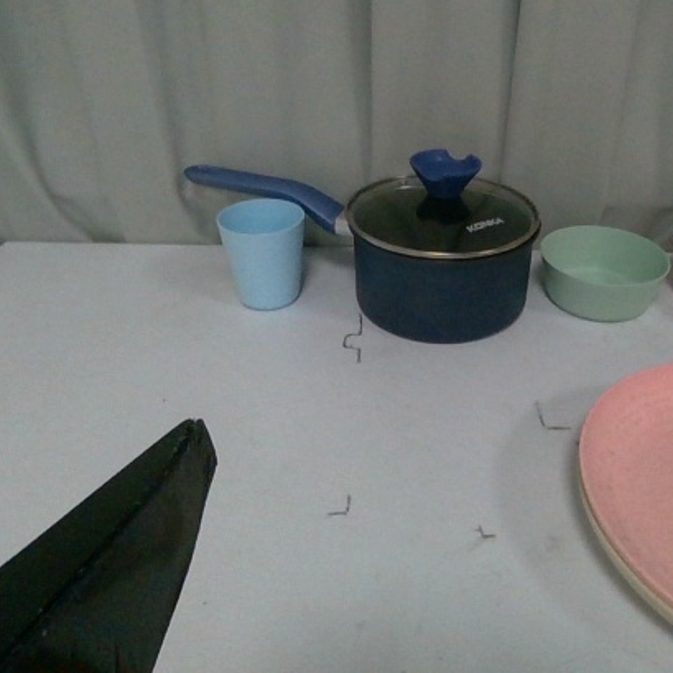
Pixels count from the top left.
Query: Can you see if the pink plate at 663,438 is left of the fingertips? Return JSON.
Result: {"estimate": false}
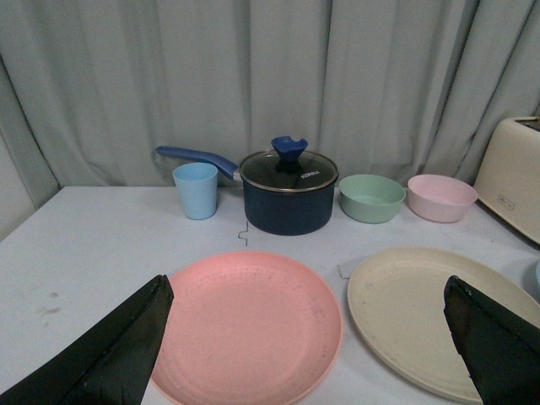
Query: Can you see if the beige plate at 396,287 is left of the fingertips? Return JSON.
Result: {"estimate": false}
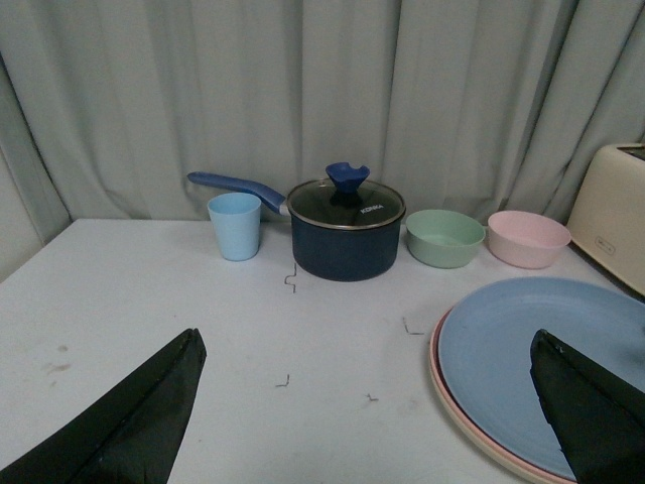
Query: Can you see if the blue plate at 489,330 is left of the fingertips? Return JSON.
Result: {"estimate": false}
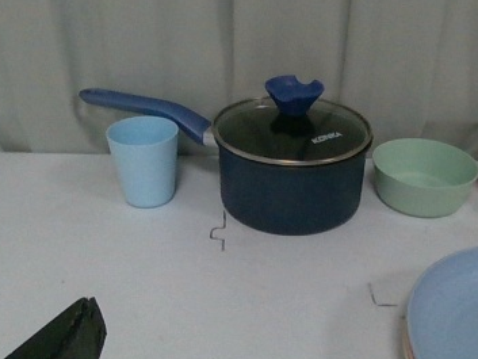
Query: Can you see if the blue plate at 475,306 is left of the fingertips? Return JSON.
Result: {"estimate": false}
